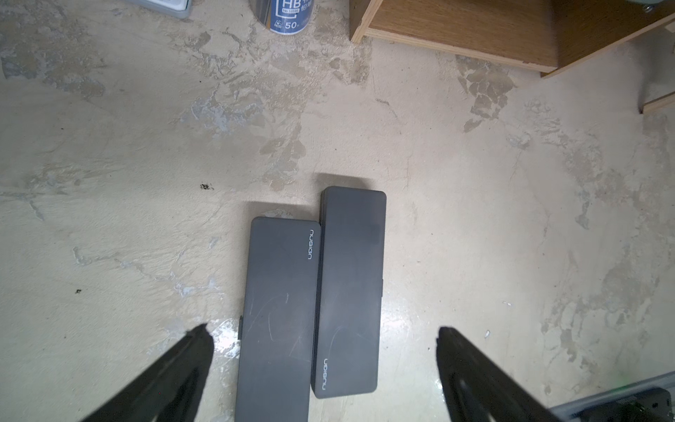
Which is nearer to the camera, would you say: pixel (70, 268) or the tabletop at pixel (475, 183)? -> Pixel (70, 268), by the look of it.
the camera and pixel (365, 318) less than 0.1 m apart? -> no
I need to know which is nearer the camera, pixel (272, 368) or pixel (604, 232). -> Pixel (272, 368), I think.
